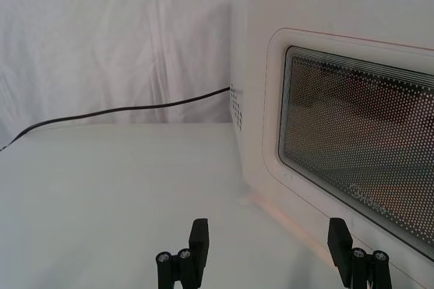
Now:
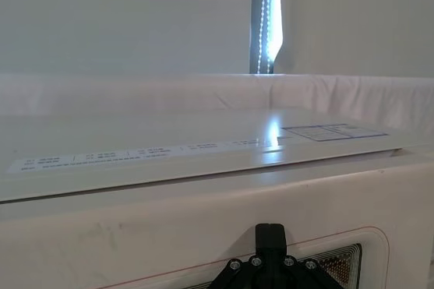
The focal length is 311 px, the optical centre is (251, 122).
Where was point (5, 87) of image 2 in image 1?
out of view
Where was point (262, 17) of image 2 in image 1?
out of view
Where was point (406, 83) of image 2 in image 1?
out of view
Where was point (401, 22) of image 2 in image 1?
out of view
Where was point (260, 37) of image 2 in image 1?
out of view
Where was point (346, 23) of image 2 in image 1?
out of view
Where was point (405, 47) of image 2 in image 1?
out of view
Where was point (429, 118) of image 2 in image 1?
out of view
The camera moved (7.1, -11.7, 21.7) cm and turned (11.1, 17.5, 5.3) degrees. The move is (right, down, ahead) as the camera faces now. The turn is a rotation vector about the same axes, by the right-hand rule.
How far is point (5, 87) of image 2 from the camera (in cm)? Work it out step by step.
In image 1: out of view, so can't triangulate
Depth by eye ≈ 38.8 cm
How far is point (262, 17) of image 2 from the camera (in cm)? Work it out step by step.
In image 1: out of view, so can't triangulate
Depth by eye ≈ 75.5 cm
